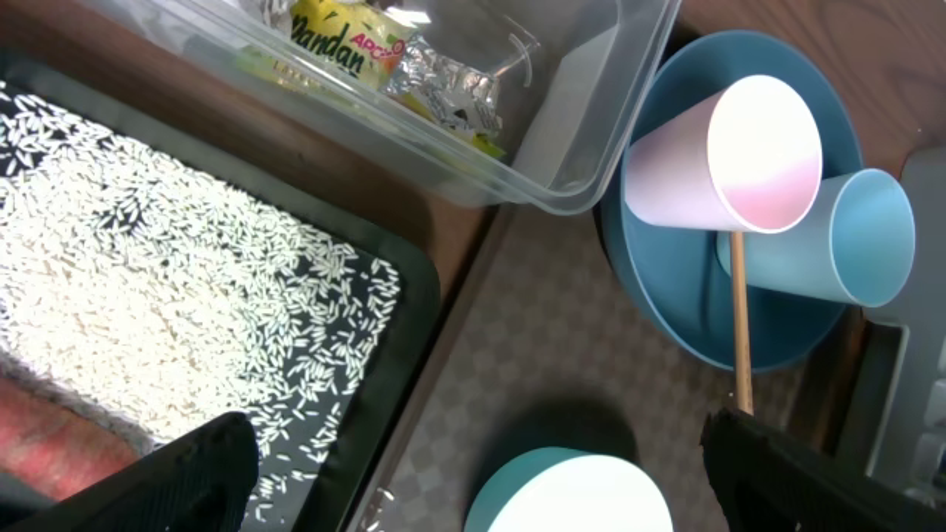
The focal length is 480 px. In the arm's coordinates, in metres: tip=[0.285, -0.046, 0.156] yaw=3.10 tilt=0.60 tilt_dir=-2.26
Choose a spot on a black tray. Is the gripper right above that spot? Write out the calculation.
Black tray: at (392, 377)
Where the gripper would land: (352, 335)
Gap right in the image ≈ 0.019 m
Gap up in the image ≈ -0.022 m
Image right, in the arm's axes = (cos(yaw), sin(yaw)) = (cos(3.10), sin(3.10)) = (-0.999, 0.042)
Image up, in the arm's axes = (-sin(yaw), cos(yaw)) = (-0.042, -0.999)
Move = gap right * image right + gap up * image up = 0.019 * (-0.999, 0.042) + (-0.022) * (-0.042, -0.999) = (-0.018, 0.023) m
Target = tip + move = (0.285, -0.046) + (-0.018, 0.023) = (0.267, -0.023) m
Distance to move = sqrt((-0.018)^2 + 0.023^2) = 0.029 m
Lined up (within 0.02 m)? 0.029 >= 0.02, so no
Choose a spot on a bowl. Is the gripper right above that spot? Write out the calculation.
Bowl: at (668, 271)
Where the gripper would land: (352, 335)
Gap right in the image ≈ 0.201 m
Gap up in the image ≈ 0.036 m
Image right, in the arm's axes = (cos(yaw), sin(yaw)) = (cos(3.10), sin(3.10)) = (-0.999, 0.042)
Image up, in the arm's axes = (-sin(yaw), cos(yaw)) = (-0.042, -0.999)
Move = gap right * image right + gap up * image up = 0.201 * (-0.999, 0.042) + 0.036 * (-0.042, -0.999) = (-0.202, -0.028) m
Target = tip + move = (0.285, -0.046) + (-0.202, -0.028) = (0.083, -0.074) m
Distance to move = sqrt((-0.202)^2 + (-0.028)^2) = 0.204 m
Lined up (within 0.02 m)? 0.204 >= 0.02, so no
